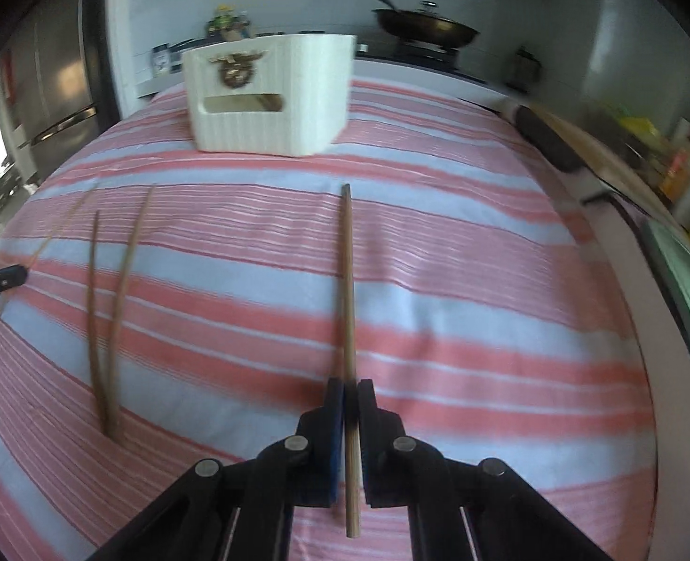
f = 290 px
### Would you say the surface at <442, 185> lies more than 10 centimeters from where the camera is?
Yes.

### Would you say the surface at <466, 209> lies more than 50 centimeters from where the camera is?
No.

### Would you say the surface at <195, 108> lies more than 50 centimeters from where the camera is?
No.

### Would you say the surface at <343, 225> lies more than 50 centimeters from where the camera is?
No.

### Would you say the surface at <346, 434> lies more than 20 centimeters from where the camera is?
No.

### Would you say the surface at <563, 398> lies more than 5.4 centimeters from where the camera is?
Yes.

